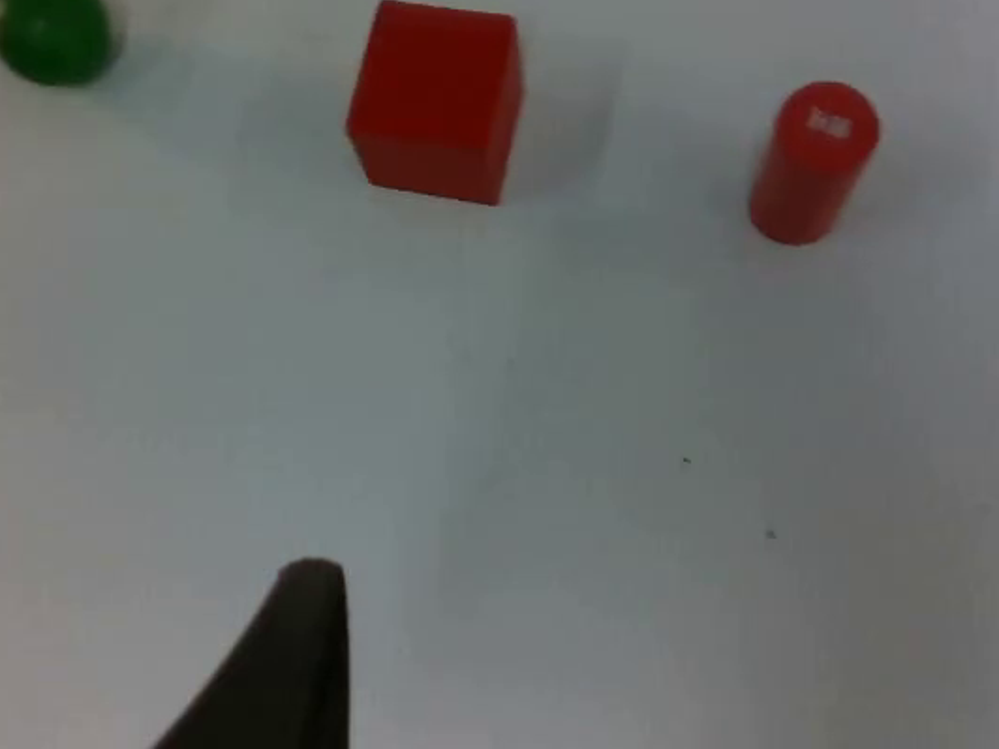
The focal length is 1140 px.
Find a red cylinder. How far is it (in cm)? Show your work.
Pixel: (815, 162)
Edges: (768, 141), (855, 185)
Apparent span = sqrt((855 - 768)**2 + (185 - 141)**2) = 97 px
Real span ~ 2.9 cm
Distance from the camera = focal length * real span / apparent span = 1140 * 2.9 / 97 = 34.1 cm
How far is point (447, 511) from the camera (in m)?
0.381
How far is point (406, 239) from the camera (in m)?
0.415
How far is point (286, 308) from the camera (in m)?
0.414
